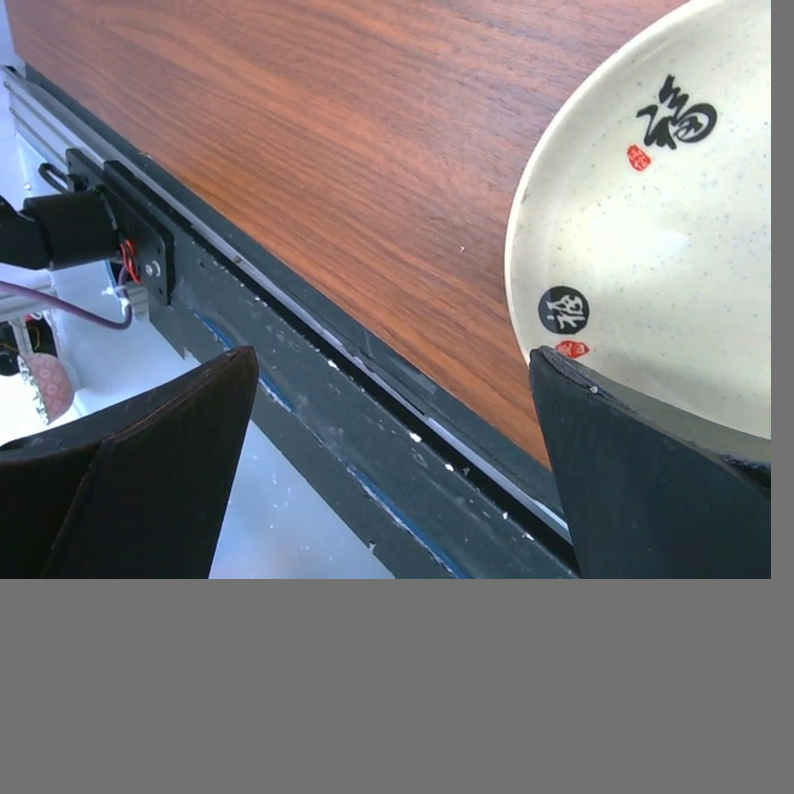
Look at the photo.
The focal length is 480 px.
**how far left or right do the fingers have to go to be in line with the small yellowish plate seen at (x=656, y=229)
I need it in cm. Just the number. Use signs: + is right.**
8.1

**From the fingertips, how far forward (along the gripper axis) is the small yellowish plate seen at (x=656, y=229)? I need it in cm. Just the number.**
2.5

